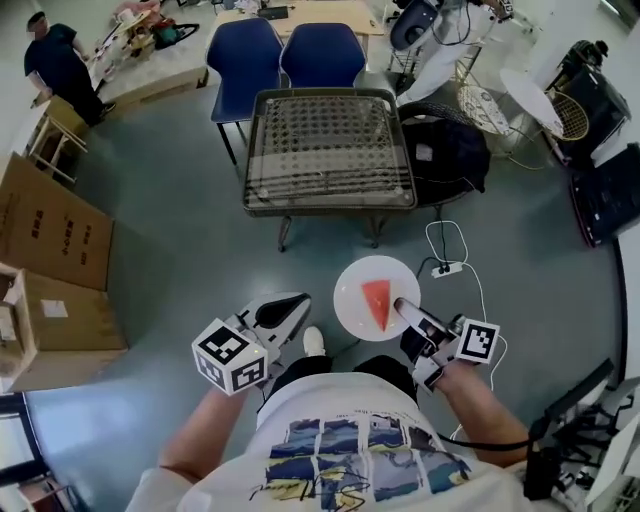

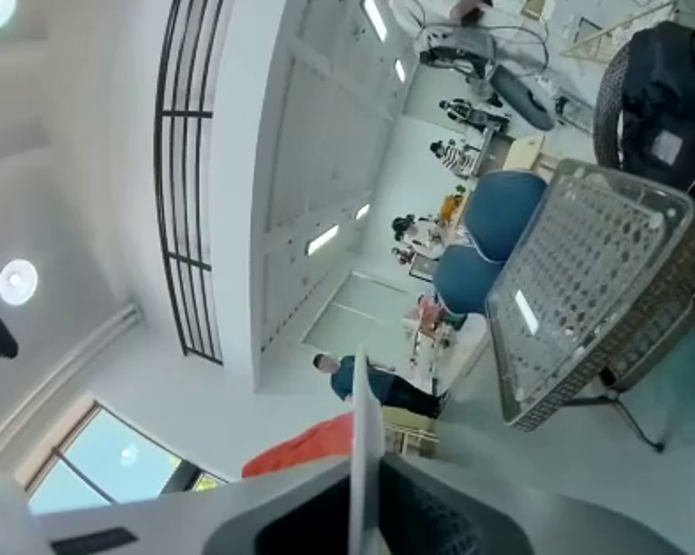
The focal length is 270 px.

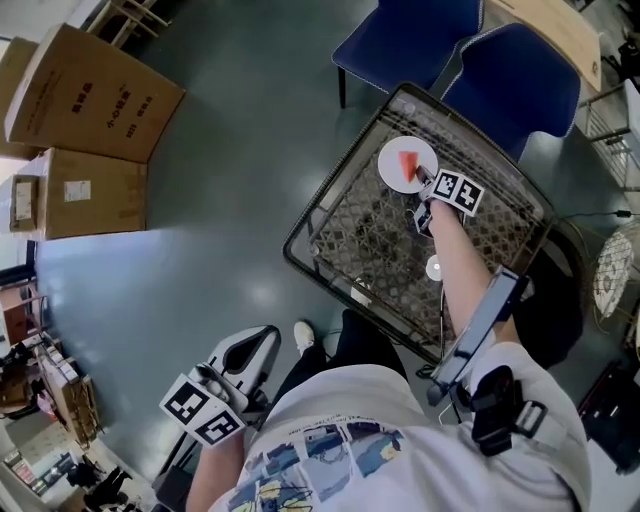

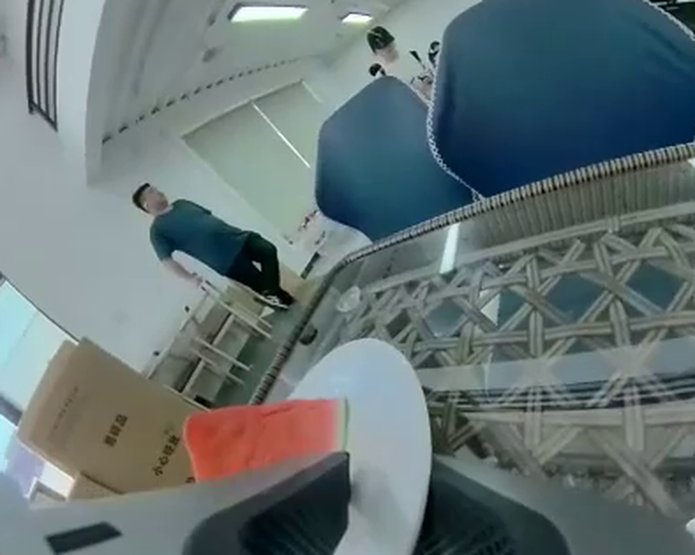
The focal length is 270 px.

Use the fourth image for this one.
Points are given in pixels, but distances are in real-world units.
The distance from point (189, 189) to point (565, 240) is 378 cm.
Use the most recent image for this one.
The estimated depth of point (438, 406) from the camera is 13 cm.
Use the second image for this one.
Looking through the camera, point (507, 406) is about 57 cm away.
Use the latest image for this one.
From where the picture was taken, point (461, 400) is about 12 cm away.
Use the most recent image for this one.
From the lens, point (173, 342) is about 187 cm away.
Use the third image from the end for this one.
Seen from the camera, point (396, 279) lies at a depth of 783 cm.
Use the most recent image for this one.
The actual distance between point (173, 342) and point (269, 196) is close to 267 cm.
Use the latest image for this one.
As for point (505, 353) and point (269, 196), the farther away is point (269, 196).
